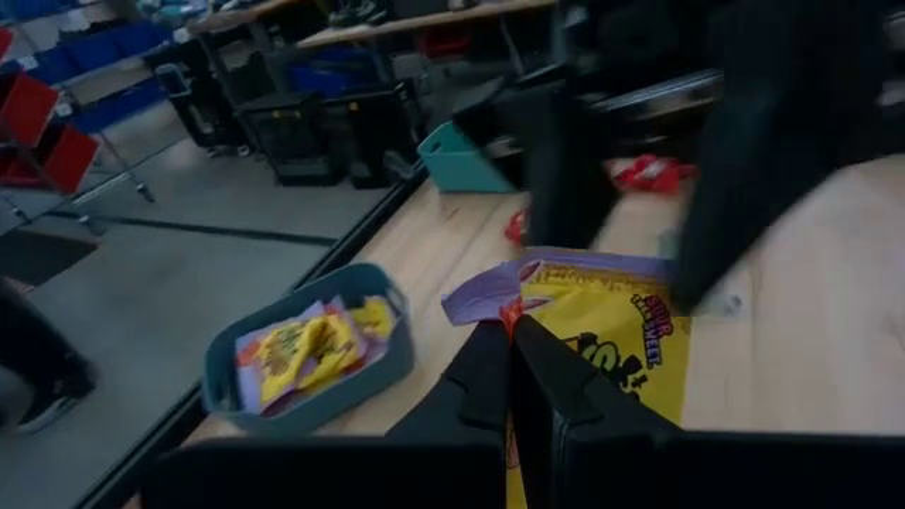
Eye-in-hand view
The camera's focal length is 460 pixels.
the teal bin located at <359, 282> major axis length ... 154 millimeters
